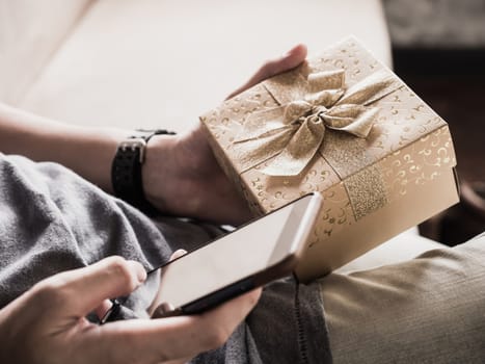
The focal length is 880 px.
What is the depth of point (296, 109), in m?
0.55
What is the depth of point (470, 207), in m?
0.85
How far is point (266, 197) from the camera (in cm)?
51.4
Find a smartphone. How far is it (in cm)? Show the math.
Position in the image: (238, 261)
Edge pixels: (149, 311), (321, 203)
Size in the image = √((321 - 149)² + (311 - 203)²) = 203 px
True size ≈ 10.6 cm
Distance from the camera = focal length · true size / size in the image = 880 · 10.6 / 203 = 46.0 cm
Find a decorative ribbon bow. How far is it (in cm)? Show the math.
Position in the image: (308, 118)
Edge pixels: (240, 153), (392, 76)
Size in the image = √((392 - 240)² + (153 - 76)²) = 170 px
True size ≈ 10.5 cm
Distance from the camera = focal length · true size / size in the image = 880 · 10.5 / 170 = 54.4 cm
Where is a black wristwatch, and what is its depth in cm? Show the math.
Position in the image: (133, 170)
Edge pixels: (130, 203), (137, 130)
Size in the image = √((137 - 130)² + (203 - 130)²) = 73 px
True size ≈ 5.3 cm
Distance from the camera = focal length · true size / size in the image = 880 · 5.3 / 73 = 63.9 cm
